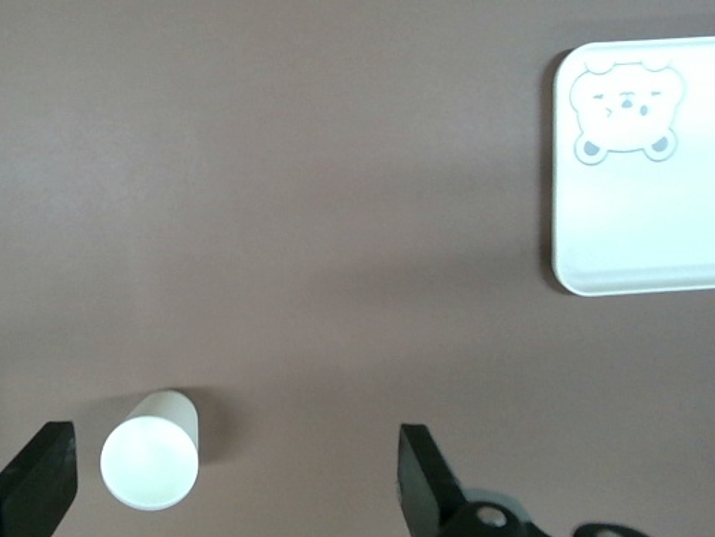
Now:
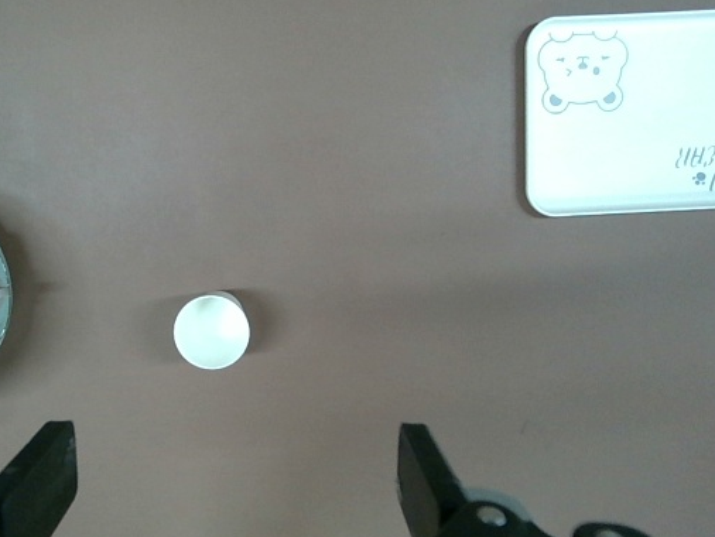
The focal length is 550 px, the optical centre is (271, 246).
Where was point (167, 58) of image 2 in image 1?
[94, 98]
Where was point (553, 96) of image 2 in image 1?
[588, 143]
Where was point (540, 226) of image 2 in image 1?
[568, 306]
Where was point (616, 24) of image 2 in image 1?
[671, 51]
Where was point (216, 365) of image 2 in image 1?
[160, 501]
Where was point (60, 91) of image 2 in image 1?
out of view
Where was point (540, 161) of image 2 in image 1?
[570, 226]
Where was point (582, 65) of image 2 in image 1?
[626, 104]
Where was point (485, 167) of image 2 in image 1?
[501, 233]
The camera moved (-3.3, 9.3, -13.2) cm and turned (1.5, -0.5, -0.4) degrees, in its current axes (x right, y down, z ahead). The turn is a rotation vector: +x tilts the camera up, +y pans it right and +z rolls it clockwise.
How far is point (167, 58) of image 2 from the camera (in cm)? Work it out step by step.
In image 1: (94, 98)
Lens distortion: small
Corrected for the turn = (94, 98) rotated by (-1.5, 0.5, 0.4) degrees = (101, 113)
Shift in x = 101 - 167 = -66 px
Pixels from centre = 101 - 271 = -170 px
Depth = (focal length × move right - pixels from centre × move ahead) / shift = (550 × (-3.3) - (-170) × (-13.2)) / (-66) = (-1815 - 2244) / (-66) = -4059 / (-66) = 61.5 cm
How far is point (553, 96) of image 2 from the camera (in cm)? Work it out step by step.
In image 1: (588, 143)
Lens distortion: small
Corrected for the turn = (588, 143) rotated by (-1.5, 0.5, 0.4) degrees = (594, 160)
Shift in y = 160 - 96 = 64 px
Pixels from centre = 160 - 246 = -86 px
Depth = (focal length × move down - pixels from centre × move ahead) / shift = (550 × 9.3 - (-86) × (-13.2)) / 64 = (5115 - 1135.2) / 64 = 3979.8 / 64 = 62.2 cm
